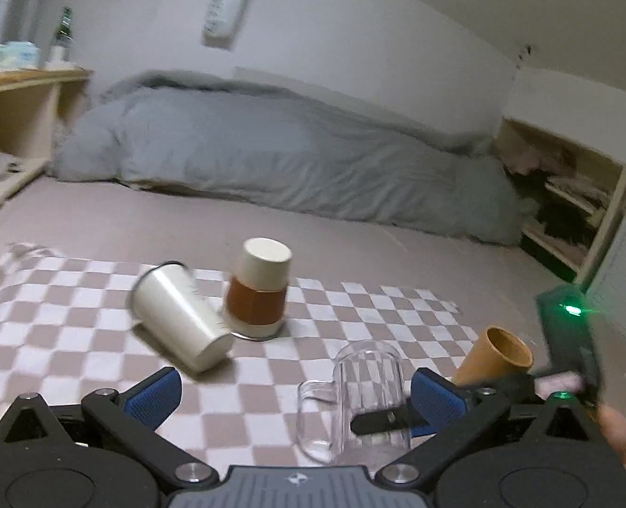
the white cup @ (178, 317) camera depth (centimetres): 32.5
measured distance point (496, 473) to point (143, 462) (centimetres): 7.3
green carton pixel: Not in the image
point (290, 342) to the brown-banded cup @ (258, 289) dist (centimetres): 8.4
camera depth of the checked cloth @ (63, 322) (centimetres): 31.9
